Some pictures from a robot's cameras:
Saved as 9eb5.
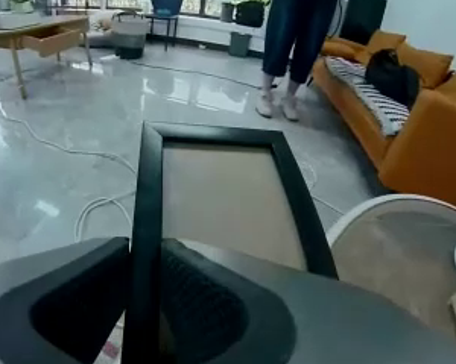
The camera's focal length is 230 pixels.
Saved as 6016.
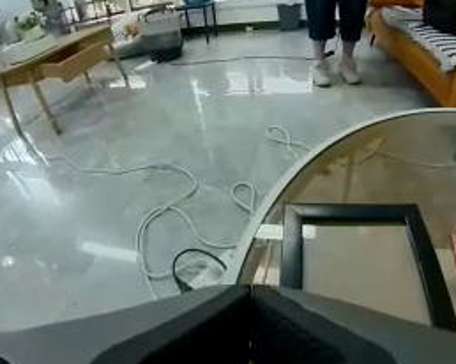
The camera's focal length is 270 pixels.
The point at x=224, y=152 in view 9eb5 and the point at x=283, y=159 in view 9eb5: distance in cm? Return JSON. {"value_cm": 4.1}
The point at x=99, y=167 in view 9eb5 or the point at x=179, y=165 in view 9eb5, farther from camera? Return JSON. {"value": "point at x=99, y=167 in view 9eb5"}
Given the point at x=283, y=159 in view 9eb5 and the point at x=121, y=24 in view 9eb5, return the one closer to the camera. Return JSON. {"value": "point at x=283, y=159 in view 9eb5"}
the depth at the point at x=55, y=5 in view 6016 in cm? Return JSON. {"value_cm": 302.7}
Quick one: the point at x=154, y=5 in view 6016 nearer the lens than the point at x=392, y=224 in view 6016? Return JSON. {"value": false}
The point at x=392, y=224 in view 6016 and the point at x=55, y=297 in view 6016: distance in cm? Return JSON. {"value_cm": 85.3}
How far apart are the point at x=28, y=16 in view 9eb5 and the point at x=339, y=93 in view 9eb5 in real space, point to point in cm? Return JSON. {"value_cm": 206.9}
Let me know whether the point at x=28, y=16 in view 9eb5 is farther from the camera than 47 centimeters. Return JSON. {"value": true}
